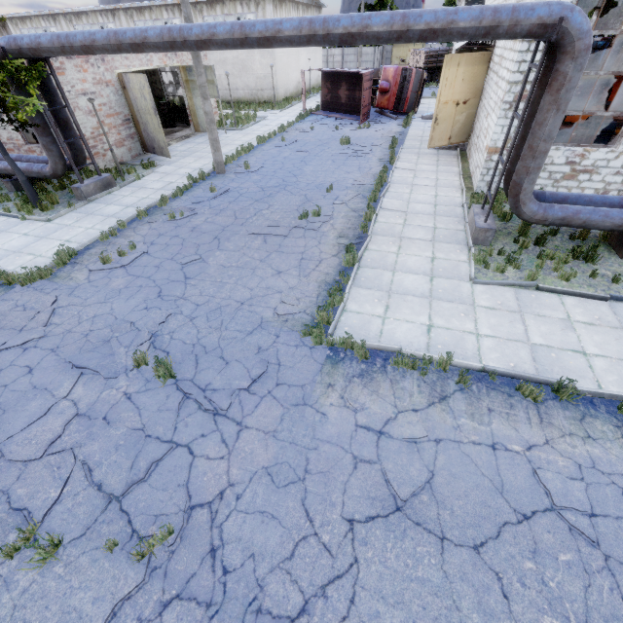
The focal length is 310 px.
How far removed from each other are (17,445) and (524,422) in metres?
8.45

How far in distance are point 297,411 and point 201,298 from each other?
4.21 metres

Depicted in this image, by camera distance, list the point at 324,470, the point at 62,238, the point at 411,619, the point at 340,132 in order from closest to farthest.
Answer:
the point at 411,619
the point at 324,470
the point at 62,238
the point at 340,132

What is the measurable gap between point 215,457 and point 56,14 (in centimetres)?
5097

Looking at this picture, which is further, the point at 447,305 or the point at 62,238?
the point at 62,238

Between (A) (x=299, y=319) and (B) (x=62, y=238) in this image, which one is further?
(B) (x=62, y=238)

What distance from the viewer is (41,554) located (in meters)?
3.82

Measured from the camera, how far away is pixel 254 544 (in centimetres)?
407

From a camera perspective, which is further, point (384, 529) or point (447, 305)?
point (447, 305)

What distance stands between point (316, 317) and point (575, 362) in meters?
5.25

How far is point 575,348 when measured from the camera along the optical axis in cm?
640

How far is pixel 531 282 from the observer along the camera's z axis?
785 cm

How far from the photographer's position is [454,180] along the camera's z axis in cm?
1394

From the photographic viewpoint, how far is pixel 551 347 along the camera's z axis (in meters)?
6.45

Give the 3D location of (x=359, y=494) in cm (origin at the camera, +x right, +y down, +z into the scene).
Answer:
(69, 263, 448)

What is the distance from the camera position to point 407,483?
4508 mm

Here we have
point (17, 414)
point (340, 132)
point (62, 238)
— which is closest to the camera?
point (17, 414)

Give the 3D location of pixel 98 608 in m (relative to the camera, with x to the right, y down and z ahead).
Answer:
(-2.46, 3.45, 3.61)

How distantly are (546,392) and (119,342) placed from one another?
27.8ft

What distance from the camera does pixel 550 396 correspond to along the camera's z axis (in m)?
5.57

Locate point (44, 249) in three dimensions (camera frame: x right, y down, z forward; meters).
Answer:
(-8.85, -2.05, 10.32)

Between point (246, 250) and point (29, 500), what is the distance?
290 inches

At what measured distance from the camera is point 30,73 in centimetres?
1091
